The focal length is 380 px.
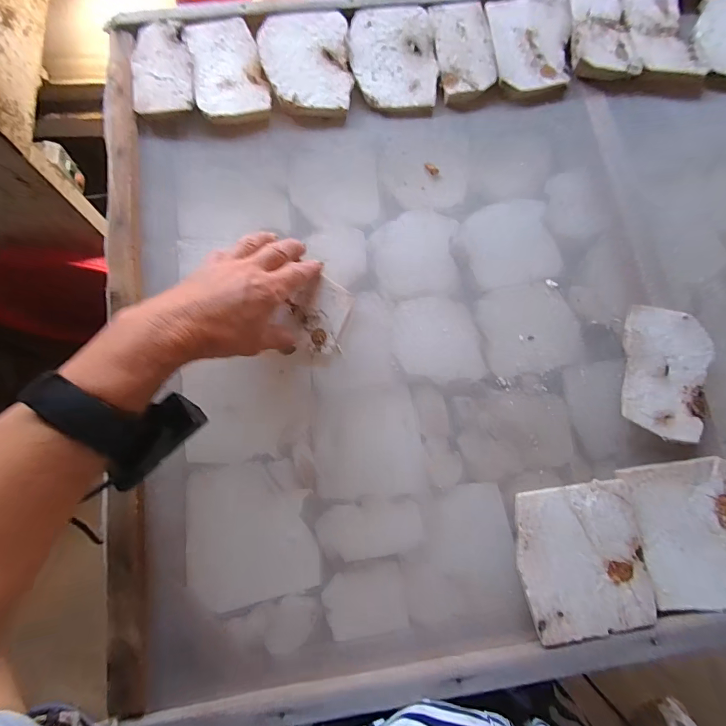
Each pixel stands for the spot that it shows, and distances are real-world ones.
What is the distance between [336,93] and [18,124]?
0.574 meters

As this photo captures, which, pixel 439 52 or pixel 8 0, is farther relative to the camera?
pixel 8 0

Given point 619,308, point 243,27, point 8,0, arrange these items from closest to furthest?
point 619,308, point 243,27, point 8,0

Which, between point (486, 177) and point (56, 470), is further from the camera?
point (486, 177)

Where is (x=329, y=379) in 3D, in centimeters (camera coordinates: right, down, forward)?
(-3.5, 1.7, 38.5)

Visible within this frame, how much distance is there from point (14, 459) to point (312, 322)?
0.735ft

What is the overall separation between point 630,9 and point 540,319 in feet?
1.240

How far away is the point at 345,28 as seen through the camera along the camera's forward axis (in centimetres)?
41.3

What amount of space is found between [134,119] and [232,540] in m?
0.423

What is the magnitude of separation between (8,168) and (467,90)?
73.8 cm

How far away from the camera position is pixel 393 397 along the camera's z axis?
388 millimetres

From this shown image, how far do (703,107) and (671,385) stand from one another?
349 mm

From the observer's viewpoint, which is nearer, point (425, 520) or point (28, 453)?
point (28, 453)

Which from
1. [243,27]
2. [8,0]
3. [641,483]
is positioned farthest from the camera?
[8,0]

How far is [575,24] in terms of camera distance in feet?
1.356

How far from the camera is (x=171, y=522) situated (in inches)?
13.32

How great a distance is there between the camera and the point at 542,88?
0.408 meters

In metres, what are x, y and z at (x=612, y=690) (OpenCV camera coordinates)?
(0.691, 0.909, 1.045)

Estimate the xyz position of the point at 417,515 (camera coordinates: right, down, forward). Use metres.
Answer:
(0.052, 0.144, 0.357)

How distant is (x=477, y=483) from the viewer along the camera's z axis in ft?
1.241

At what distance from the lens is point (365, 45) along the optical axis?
41.3 centimetres

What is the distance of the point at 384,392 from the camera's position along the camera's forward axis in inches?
15.25

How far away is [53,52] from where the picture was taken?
0.756 metres
